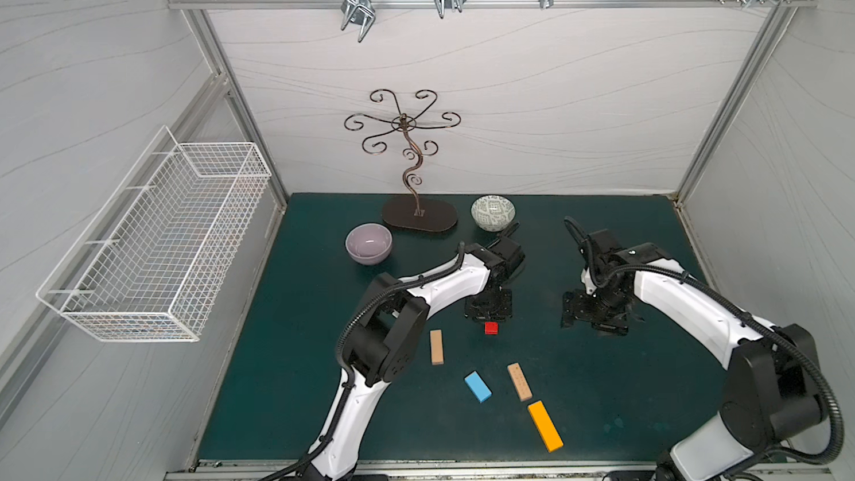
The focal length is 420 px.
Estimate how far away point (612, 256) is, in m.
0.660
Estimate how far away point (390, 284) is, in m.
0.585
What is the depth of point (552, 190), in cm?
124.8
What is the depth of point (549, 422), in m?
0.828
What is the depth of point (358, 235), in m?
1.074
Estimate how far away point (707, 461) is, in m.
0.591
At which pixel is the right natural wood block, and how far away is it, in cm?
(524, 392), 86.4 cm
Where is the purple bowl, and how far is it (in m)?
(369, 243), 1.091 m
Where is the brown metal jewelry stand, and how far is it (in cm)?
(435, 215), 117.9 cm
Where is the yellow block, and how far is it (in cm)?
(552, 441), 80.8 cm
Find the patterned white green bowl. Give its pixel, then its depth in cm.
(492, 213), 118.9 cm
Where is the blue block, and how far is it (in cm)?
(479, 388), 87.2 cm
